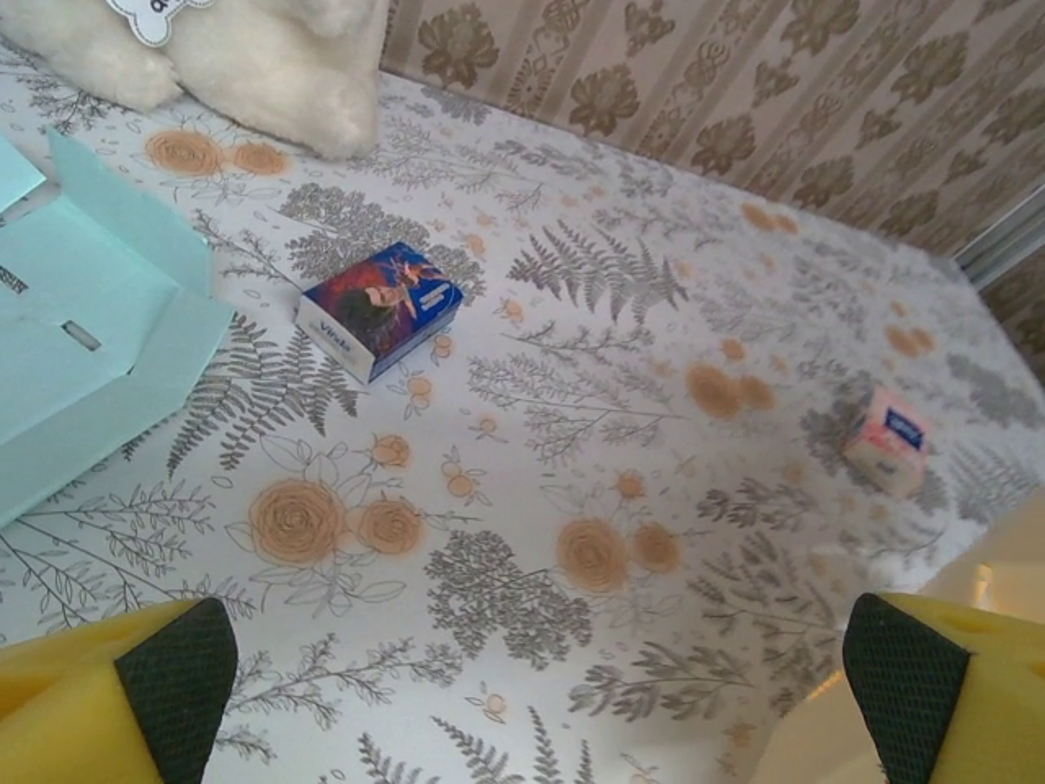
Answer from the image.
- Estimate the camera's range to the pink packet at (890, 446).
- 45.0 centimetres
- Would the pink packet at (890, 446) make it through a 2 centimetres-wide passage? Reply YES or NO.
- NO
